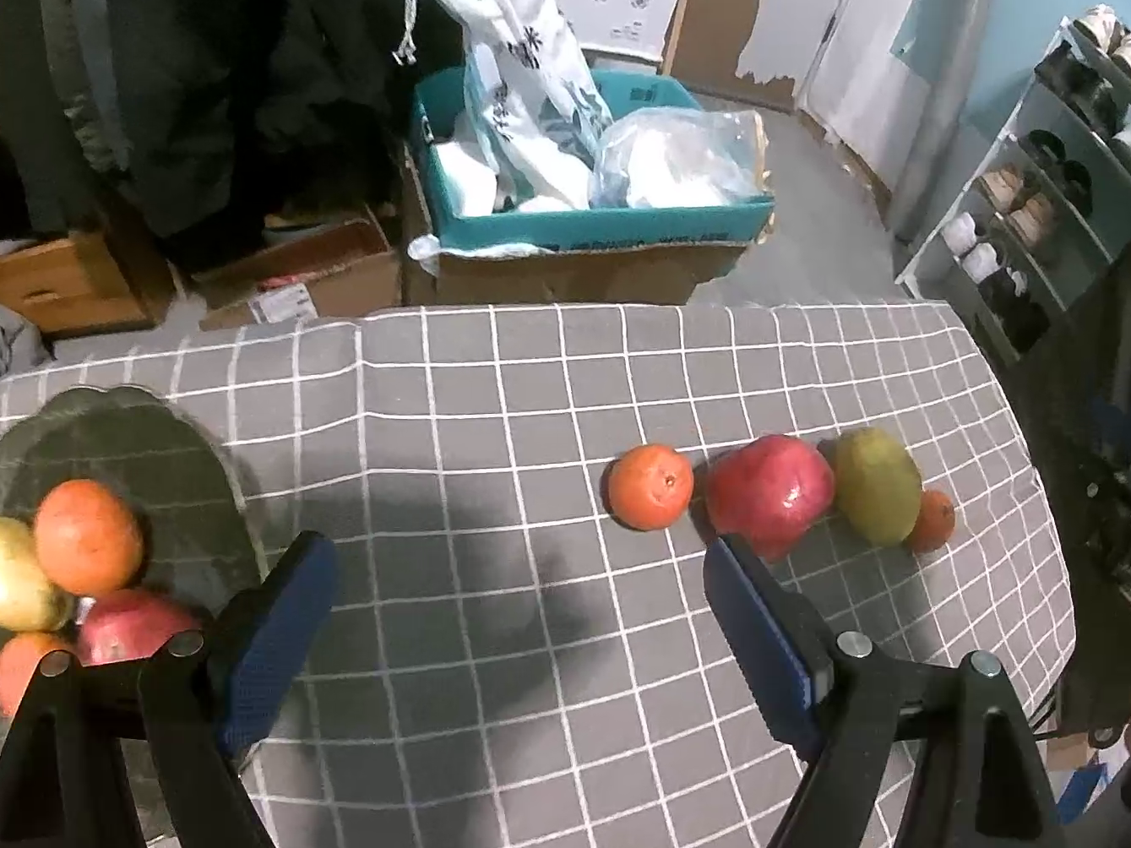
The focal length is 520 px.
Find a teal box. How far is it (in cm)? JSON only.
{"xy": [585, 230], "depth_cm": 44.8}
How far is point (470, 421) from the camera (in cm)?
28.8
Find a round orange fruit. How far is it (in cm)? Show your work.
Position in the image: (650, 481)
Endpoints: (606, 487), (693, 487)
Size in pixels = 693 - 606 = 87 px
True size: about 4.5 cm
Distance from the camera = focal length * true size / size in pixels = 520 * 4.5 / 87 = 26.9 cm
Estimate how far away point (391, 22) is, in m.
0.385
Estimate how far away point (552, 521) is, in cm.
27.1
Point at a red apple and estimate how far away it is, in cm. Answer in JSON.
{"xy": [130, 622], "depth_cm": 16.4}
